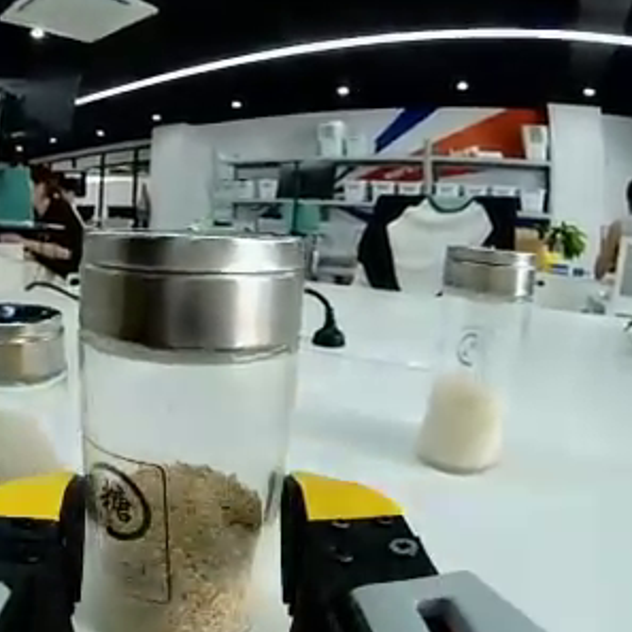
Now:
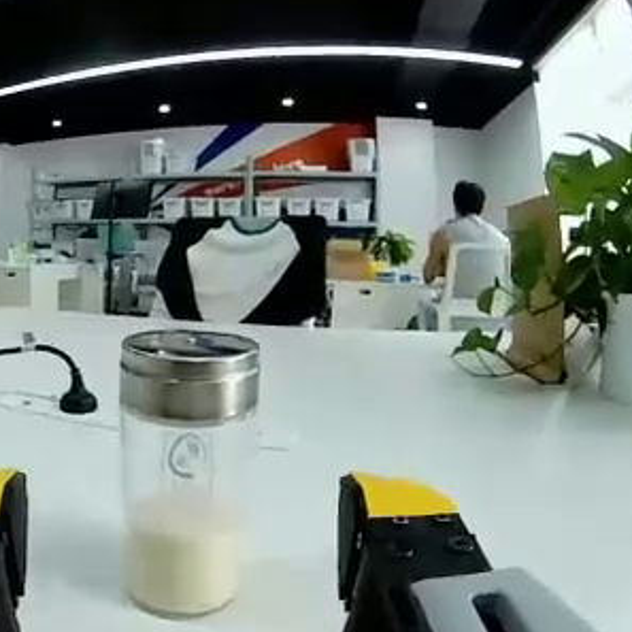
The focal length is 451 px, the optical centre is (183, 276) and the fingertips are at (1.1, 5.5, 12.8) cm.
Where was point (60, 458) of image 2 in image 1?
[316, 382]
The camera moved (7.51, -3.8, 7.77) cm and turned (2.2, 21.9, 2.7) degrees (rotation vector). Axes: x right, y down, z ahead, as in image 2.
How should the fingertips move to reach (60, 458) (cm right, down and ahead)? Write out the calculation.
Same point in image 1: (316, 382)
Lens distortion: too large to triangulate
Depth ≈ 30.8 cm
Right of the camera ≈ -9.2 cm
Down from the camera ≈ 13.6 cm
Offset = (right, down, depth) − fingertips = (-9.2, 13.6, 30.8) − (1.1, 5.5, 12.8) = (-10.3, 8.1, 18.0) cm
Between the fingers? no
